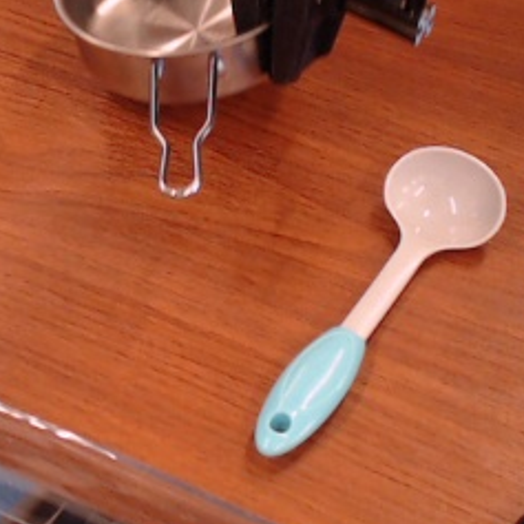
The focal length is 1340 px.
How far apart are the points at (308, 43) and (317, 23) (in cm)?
1.0
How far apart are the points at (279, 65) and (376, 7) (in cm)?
4.6
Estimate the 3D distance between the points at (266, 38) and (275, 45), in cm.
0.9
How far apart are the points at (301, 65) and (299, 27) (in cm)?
1.7
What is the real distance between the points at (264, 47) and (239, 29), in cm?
1.5
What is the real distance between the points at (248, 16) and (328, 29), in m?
0.031
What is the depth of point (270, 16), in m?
0.469
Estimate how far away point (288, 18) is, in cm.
44.5
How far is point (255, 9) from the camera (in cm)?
45.7
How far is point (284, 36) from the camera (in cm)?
45.2
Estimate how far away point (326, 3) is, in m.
0.437
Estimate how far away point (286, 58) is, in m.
0.458
